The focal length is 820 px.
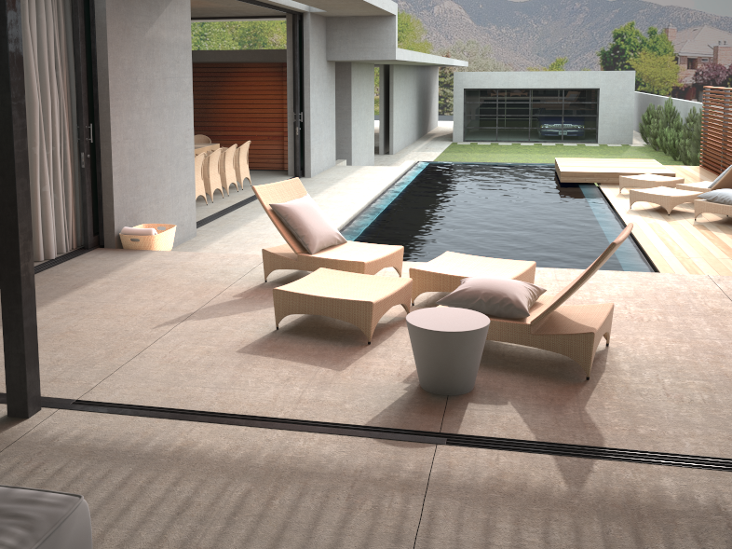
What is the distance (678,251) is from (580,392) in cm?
565

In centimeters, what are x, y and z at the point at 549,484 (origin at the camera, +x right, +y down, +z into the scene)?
(79, 89, 372)

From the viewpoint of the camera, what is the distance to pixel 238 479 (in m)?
3.72

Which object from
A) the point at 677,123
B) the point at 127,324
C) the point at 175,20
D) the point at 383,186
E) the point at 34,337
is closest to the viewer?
the point at 34,337

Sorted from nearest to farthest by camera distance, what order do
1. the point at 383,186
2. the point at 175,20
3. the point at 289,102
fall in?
the point at 175,20, the point at 383,186, the point at 289,102

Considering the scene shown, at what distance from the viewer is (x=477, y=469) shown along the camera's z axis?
3.84m

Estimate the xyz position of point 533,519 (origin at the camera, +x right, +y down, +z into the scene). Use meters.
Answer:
(0.66, 0.96, 3.44)

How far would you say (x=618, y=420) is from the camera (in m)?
4.42

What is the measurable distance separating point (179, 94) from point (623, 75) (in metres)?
24.9

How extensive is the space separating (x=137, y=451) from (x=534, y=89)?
2989cm

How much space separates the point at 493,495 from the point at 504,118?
98.0 feet

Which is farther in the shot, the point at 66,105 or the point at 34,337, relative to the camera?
the point at 66,105

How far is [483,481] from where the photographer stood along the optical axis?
12.3 ft

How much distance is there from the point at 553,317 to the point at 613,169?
11.0 metres

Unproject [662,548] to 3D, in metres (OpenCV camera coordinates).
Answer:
(1.10, 1.01, 3.26)

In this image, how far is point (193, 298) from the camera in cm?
660

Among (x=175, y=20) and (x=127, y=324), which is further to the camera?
(x=175, y=20)

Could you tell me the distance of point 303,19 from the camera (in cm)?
1572

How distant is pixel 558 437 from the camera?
4216 millimetres

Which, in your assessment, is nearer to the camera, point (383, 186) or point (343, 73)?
point (383, 186)

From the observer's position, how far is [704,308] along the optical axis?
6.43 meters

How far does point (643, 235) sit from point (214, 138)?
13.3m

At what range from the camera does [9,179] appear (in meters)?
4.01
